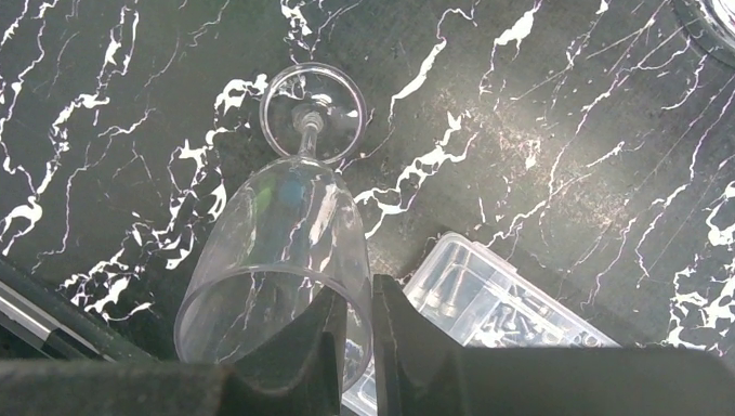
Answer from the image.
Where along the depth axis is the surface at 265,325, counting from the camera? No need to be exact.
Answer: 0.14 m.
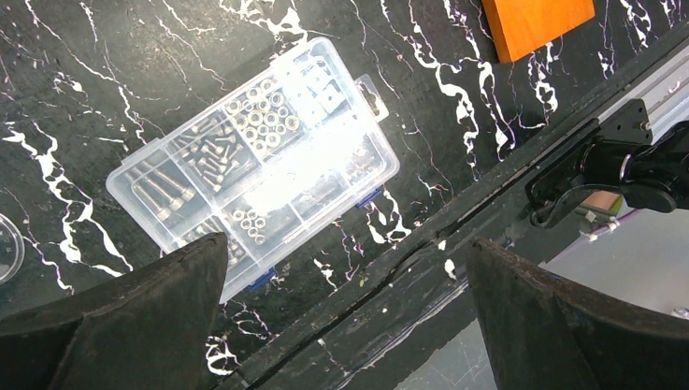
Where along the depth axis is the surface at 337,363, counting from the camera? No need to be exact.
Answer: 0.45 m.
